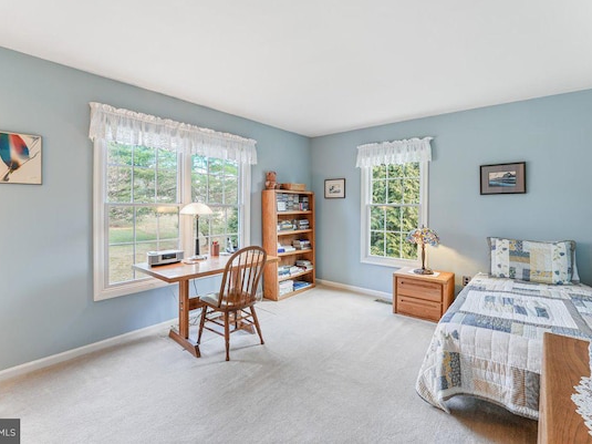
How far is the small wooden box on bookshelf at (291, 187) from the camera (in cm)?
448.0
